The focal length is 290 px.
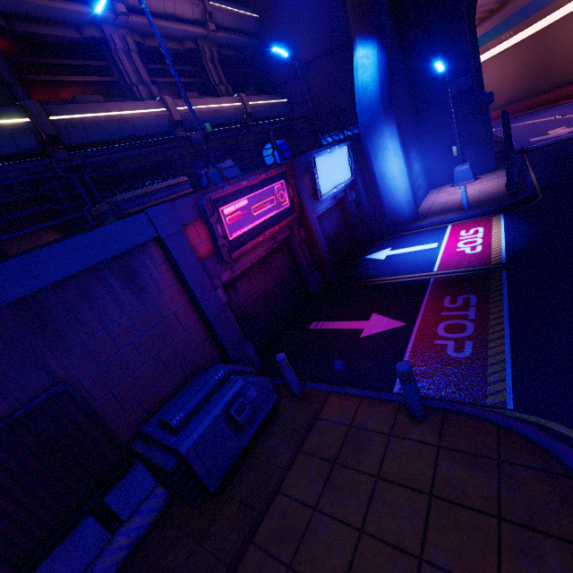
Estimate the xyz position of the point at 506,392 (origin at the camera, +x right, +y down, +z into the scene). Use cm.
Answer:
(358, 173, 467)

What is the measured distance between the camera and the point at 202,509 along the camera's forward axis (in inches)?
185

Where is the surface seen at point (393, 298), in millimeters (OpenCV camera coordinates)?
(3224, 364, 8633)

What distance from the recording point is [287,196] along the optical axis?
29.3 feet

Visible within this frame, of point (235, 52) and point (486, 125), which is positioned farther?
point (235, 52)

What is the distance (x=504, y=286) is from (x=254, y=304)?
6.64 meters

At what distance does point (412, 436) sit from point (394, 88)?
15.8 meters

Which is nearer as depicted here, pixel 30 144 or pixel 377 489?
pixel 377 489

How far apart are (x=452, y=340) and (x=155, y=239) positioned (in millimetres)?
6625

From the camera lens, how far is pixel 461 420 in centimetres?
435

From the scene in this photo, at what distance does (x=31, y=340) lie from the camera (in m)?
4.34

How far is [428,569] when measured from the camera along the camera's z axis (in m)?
3.06

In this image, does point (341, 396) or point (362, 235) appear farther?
point (362, 235)

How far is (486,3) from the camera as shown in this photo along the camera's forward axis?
96.9ft

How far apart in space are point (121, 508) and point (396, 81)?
1886cm

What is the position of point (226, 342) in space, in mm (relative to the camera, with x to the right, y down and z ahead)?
(-1427, 1321, 6766)

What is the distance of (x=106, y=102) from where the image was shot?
34.2 ft

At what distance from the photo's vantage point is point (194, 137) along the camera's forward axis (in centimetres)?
1331

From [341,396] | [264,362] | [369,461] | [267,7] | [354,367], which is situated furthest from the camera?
[267,7]

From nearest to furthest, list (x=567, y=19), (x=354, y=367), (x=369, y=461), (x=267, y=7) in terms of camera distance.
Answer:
(x=369, y=461) < (x=354, y=367) < (x=267, y=7) < (x=567, y=19)

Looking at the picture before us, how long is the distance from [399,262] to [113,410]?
9.74 metres

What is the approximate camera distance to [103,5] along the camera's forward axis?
26.8 ft

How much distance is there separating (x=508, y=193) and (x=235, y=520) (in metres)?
14.9
